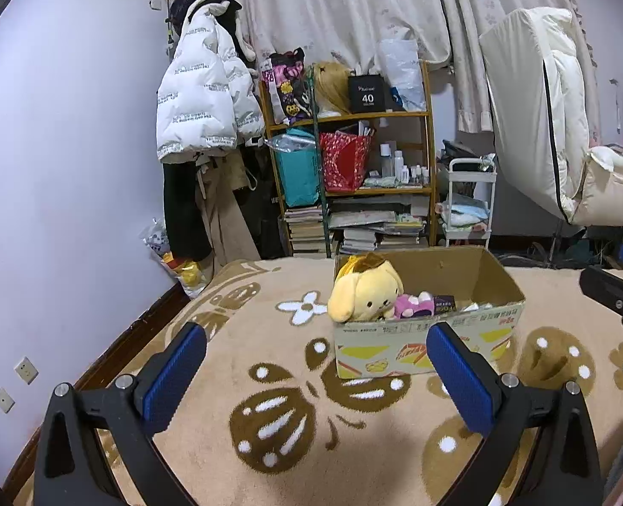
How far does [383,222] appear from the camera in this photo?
1.152m

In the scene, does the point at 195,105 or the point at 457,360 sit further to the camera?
the point at 195,105

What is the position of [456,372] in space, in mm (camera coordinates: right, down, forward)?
(51, 42, 75)

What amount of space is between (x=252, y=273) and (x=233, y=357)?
28.4 cm

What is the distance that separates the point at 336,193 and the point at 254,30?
3.204ft

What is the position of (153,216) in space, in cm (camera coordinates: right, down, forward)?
(-76.9, -17.6, 110.7)

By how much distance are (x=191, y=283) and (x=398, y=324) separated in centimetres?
114.4

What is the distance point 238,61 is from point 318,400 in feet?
3.859

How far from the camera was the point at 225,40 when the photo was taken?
80.1 centimetres

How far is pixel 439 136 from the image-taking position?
110.9 centimetres

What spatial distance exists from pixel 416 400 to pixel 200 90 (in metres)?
1.022

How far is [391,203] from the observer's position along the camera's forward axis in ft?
3.767

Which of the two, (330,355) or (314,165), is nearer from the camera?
(330,355)

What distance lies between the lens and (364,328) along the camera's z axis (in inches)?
10.46

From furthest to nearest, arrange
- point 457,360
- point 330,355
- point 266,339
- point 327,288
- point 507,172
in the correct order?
point 507,172 → point 327,288 → point 266,339 → point 330,355 → point 457,360

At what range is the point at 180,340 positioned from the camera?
0.288 ft

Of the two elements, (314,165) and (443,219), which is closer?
(443,219)

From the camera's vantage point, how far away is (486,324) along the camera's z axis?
0.245 metres

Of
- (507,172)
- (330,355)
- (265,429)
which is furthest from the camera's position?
(507,172)

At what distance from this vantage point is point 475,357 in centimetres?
7.3

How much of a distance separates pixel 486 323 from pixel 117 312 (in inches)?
51.23

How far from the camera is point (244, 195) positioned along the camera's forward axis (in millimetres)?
1226

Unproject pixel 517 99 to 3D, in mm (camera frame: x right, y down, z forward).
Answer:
(720, -536, 584)
